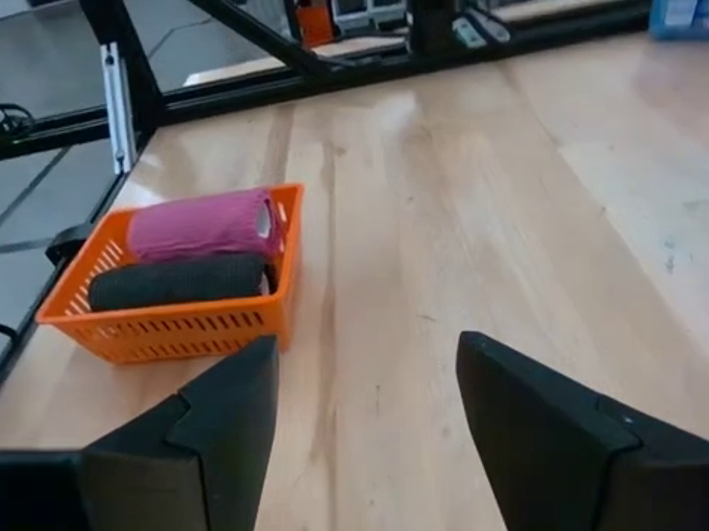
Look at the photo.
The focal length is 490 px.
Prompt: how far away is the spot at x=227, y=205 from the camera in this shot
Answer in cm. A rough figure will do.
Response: I'd say 30 cm.

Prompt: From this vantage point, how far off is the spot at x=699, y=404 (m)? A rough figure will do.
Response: The depth is 0.23 m.

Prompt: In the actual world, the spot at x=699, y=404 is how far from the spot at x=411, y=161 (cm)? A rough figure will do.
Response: It comes to 28 cm.

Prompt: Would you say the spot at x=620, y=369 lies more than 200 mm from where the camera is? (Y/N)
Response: Y

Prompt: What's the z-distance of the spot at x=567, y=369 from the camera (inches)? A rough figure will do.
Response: It's 10 in away.

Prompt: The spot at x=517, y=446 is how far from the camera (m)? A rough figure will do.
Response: The spot at x=517, y=446 sits about 0.08 m away.

